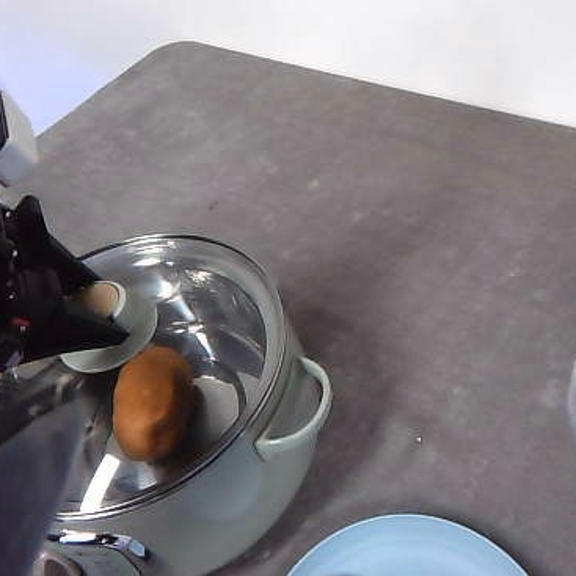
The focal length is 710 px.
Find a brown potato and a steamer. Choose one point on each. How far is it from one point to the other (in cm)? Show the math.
Brown potato: at (151, 402), depth ~ 50.7 cm
Steamer: at (212, 507), depth ~ 46.0 cm
Offset across the image ~ 7.8 cm
Depth offset = 50.7 - 46.0 = 4.7 cm
Straight-line distance = sqrt(offset across the image**2 + depth offset**2) = sqrt(7.8**2 + 4.7**2) = 9.1 cm
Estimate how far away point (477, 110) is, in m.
0.858
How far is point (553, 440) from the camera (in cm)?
55.6
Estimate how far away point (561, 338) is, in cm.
61.7
